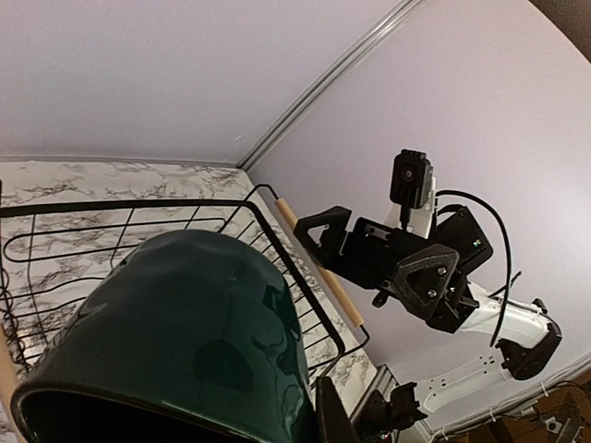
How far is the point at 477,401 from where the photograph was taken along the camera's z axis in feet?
2.230

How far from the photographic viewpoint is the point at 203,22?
0.440 metres

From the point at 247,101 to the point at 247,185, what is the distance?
25.2cm

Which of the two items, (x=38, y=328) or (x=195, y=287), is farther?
(x=38, y=328)

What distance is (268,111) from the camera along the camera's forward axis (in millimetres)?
792

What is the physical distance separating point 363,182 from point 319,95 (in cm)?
27.6

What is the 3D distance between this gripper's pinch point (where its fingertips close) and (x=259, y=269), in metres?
0.043

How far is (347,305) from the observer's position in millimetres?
480

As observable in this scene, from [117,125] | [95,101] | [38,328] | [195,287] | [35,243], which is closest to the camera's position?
[195,287]

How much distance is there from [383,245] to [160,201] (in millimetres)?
286

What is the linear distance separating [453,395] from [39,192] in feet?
2.695

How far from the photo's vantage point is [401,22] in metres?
0.681

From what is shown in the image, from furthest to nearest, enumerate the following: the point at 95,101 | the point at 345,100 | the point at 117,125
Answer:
the point at 345,100 → the point at 117,125 → the point at 95,101

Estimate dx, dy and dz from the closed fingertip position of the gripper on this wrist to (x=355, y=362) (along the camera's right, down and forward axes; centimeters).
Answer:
(13.4, 28.5, 63.3)

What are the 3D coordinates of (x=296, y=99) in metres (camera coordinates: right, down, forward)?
(-0.012, -0.357, 0.818)

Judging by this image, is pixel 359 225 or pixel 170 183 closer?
pixel 359 225

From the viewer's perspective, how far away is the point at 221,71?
1.870 ft

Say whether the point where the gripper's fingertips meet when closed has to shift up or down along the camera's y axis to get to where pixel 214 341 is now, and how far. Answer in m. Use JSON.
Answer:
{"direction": "up", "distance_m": 0.027}

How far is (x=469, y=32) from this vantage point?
1.973ft

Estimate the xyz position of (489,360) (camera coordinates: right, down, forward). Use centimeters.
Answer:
(34.5, 24.3, 46.4)

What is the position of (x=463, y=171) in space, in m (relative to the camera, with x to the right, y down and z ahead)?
(0.384, -0.134, 0.664)

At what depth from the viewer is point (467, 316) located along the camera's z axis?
362 mm

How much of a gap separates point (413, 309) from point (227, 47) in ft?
1.817

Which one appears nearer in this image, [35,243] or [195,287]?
[195,287]

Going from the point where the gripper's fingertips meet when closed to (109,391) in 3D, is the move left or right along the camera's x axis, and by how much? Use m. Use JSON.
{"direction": "left", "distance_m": 0.037}

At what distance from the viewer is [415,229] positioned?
310 millimetres

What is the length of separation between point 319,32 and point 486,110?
1.421ft
